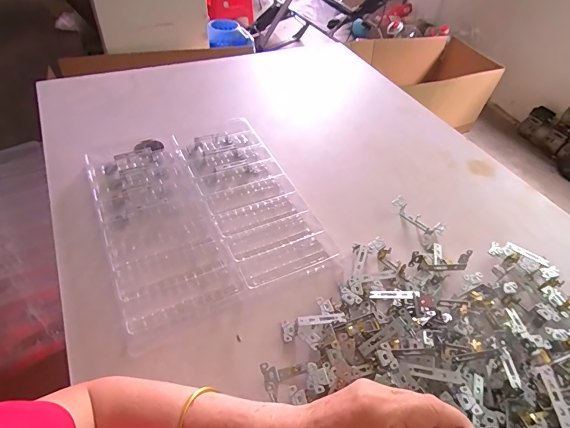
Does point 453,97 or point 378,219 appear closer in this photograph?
point 378,219

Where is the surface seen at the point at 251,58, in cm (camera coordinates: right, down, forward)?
(-10.5, -48.5, 115.1)

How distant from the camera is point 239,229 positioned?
2.126 ft

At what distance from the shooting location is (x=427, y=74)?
2.60 meters

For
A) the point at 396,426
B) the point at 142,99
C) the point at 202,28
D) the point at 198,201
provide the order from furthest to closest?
the point at 202,28, the point at 142,99, the point at 198,201, the point at 396,426

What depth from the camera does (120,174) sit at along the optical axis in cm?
72.0

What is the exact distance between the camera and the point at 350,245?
2.106 ft

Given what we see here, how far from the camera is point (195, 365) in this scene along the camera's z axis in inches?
19.22

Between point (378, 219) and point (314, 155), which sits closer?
point (378, 219)

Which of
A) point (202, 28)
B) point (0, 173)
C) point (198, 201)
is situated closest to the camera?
point (198, 201)

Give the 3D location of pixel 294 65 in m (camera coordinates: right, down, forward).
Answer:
(0.031, -0.469, 1.164)

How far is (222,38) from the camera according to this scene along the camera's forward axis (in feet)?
8.17

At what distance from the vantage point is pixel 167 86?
100.1 cm

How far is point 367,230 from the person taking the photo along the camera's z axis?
0.69 m

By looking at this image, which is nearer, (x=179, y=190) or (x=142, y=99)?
(x=179, y=190)

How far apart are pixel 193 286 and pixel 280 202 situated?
236 mm

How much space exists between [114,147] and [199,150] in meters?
0.17

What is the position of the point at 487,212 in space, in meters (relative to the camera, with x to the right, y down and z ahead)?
(0.406, -0.003, 0.736)

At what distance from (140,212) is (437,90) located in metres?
1.93

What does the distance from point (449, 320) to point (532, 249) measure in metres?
0.29

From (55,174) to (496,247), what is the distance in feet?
2.90

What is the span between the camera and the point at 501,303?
575 millimetres

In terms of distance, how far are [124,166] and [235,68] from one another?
0.52 m
